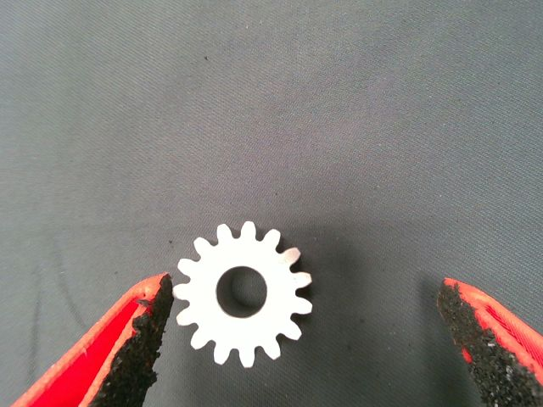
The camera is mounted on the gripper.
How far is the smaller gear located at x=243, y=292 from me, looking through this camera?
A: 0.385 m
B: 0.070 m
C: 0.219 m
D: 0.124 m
D
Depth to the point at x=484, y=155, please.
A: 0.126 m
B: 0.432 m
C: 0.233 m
A
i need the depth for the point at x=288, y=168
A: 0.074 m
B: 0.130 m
B
